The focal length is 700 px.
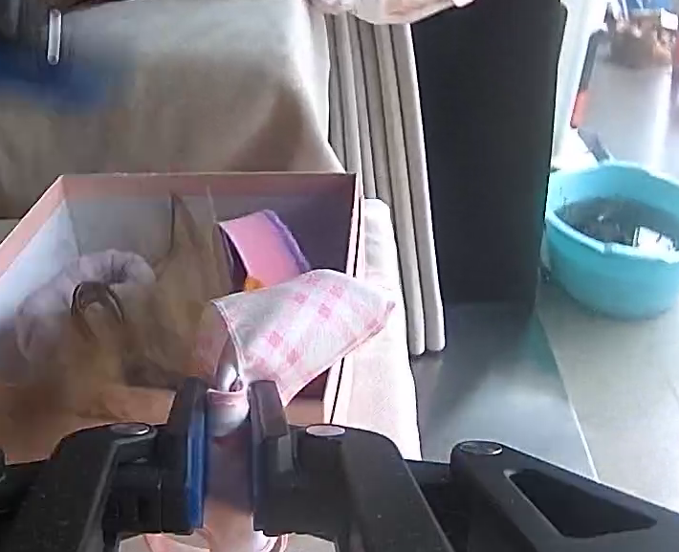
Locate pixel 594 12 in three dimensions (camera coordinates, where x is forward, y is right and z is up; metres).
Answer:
(1.337, 0.541, 0.523)

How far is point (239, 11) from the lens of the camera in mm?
527

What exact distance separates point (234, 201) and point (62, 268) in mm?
117

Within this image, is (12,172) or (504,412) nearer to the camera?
(12,172)

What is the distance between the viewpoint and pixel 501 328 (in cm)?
126.2

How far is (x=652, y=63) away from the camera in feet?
8.60

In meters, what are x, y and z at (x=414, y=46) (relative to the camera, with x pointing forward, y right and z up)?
(0.967, 0.112, 0.318)

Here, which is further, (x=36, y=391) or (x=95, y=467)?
(x=36, y=391)

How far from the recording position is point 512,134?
108.4 centimetres

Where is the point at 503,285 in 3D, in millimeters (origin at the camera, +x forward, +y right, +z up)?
(1242, 291, -19)

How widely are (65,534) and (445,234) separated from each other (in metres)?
1.13

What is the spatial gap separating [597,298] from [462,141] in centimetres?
40.9

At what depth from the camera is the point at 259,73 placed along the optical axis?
46.1 centimetres

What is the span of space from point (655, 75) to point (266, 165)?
2534 millimetres

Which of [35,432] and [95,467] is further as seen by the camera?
[35,432]

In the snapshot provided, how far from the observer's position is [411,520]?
0.238 ft

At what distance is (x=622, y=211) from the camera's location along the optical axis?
1.42 m

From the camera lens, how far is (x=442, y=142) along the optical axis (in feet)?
3.50

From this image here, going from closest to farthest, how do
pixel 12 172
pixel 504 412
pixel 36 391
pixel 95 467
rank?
pixel 95 467 → pixel 36 391 → pixel 12 172 → pixel 504 412

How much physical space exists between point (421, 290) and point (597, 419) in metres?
0.36

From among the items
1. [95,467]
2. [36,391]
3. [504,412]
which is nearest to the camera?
[95,467]

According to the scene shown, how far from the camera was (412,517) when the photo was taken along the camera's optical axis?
74 millimetres

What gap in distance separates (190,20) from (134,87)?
0.261 feet
